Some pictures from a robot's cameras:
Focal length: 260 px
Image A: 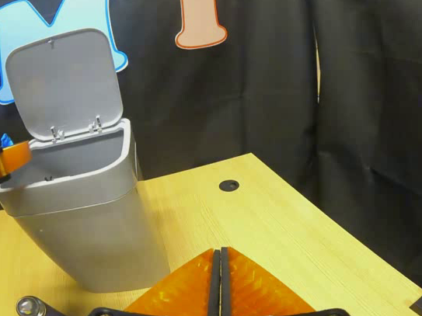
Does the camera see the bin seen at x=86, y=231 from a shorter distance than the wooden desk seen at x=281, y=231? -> yes
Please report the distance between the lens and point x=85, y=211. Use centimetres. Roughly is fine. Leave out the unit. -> 26
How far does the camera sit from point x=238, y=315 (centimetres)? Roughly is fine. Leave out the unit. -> 8
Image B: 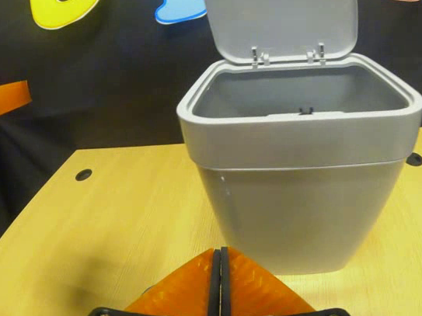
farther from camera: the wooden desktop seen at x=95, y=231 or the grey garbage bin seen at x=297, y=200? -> wooden desktop
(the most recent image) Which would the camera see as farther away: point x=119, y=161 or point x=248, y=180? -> point x=119, y=161
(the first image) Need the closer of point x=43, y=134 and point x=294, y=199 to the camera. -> point x=43, y=134
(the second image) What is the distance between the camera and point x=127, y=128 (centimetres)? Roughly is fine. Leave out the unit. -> 68
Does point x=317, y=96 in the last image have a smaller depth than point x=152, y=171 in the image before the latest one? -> yes
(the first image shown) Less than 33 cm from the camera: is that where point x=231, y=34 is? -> no
